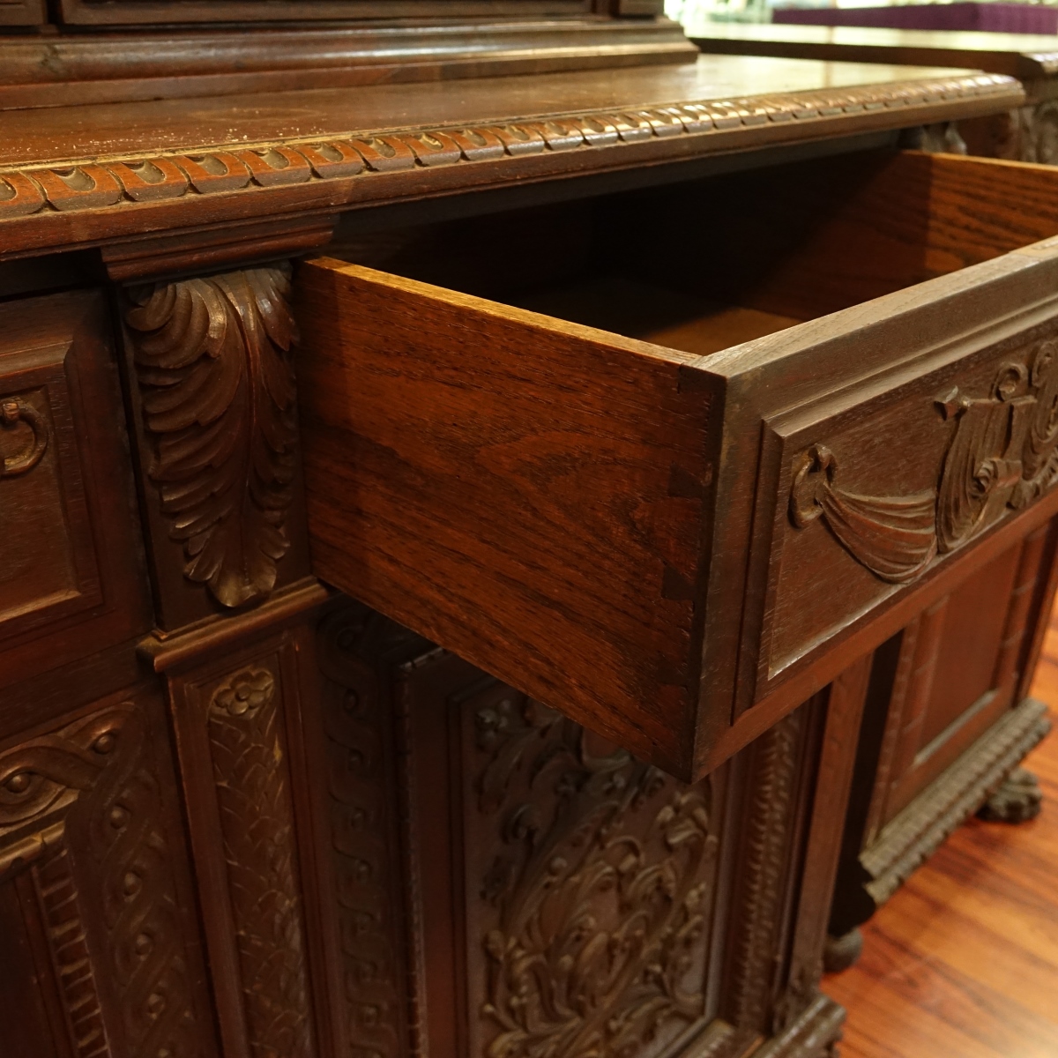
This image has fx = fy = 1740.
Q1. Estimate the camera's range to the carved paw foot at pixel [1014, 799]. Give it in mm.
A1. 1844 mm

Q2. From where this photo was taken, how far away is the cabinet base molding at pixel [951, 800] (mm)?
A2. 1726 mm

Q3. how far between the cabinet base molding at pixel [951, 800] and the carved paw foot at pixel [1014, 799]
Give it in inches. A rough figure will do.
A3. 6 in

